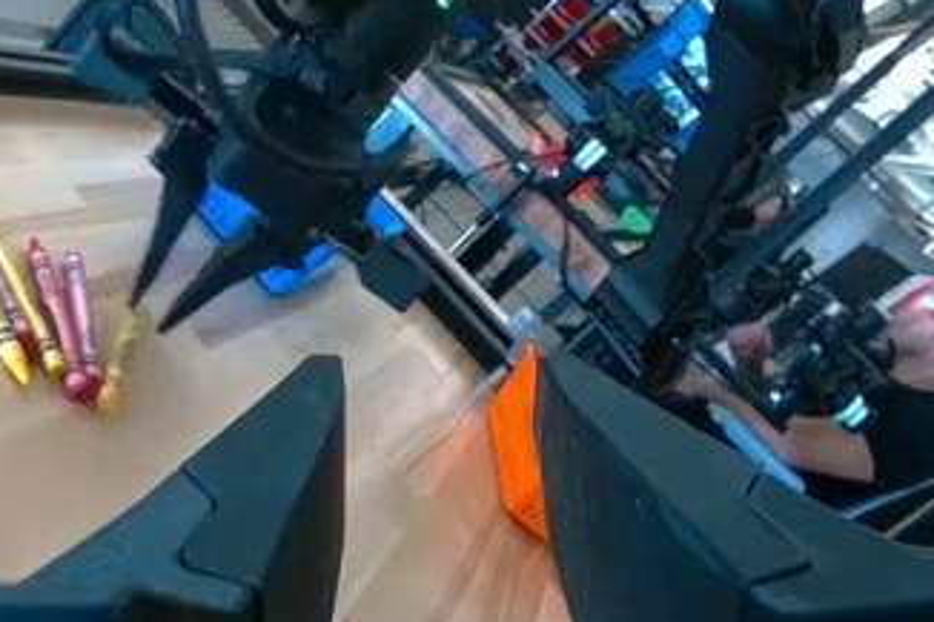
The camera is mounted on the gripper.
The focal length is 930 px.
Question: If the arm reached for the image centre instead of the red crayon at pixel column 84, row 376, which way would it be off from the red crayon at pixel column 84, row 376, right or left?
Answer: Right

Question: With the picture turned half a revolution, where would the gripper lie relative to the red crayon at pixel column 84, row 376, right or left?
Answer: Left

